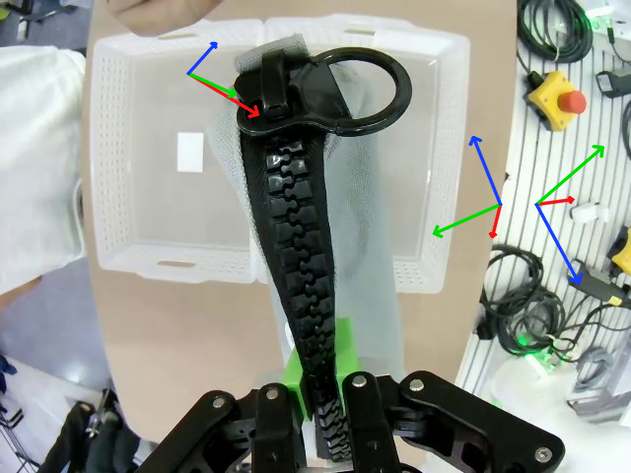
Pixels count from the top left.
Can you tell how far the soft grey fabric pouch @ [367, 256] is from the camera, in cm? Approximately 18 cm
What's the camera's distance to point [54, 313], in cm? Approximately 150 cm
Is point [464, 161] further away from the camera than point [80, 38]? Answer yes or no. No
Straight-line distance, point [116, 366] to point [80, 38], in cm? Approximately 137 cm
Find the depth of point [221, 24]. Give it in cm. Approximately 32 cm
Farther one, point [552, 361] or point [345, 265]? Point [552, 361]
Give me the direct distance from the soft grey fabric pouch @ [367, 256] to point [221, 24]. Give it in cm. Approximately 31 cm
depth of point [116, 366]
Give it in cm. Approximately 51 cm
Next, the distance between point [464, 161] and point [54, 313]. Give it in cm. Approximately 192 cm
